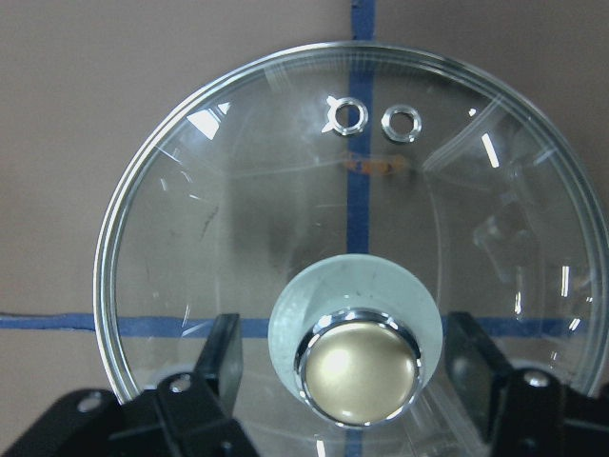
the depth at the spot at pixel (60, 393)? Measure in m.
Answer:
Depth: 0.22 m.
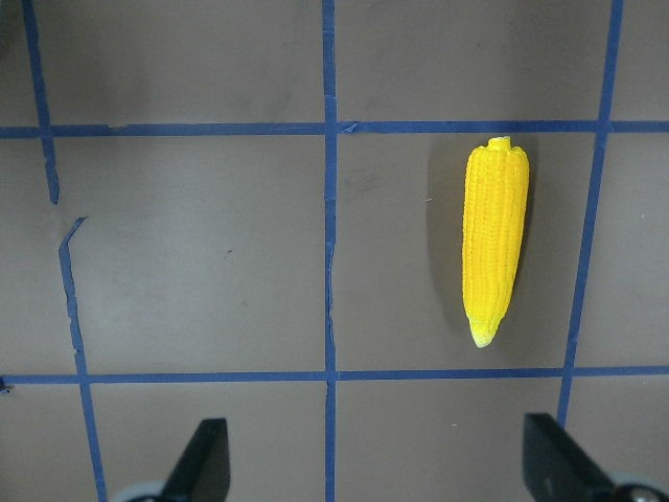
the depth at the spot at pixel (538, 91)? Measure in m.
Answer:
Depth: 0.41 m.
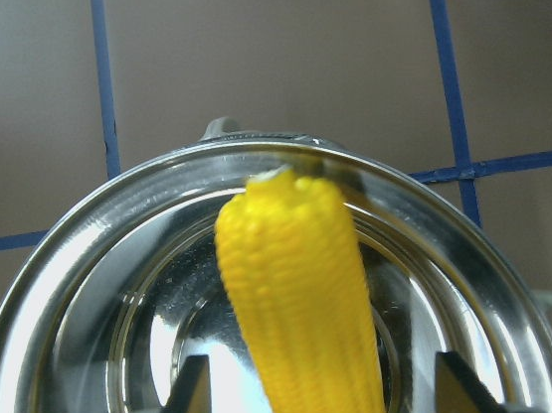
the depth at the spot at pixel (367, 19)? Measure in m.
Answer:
Depth: 0.32 m.
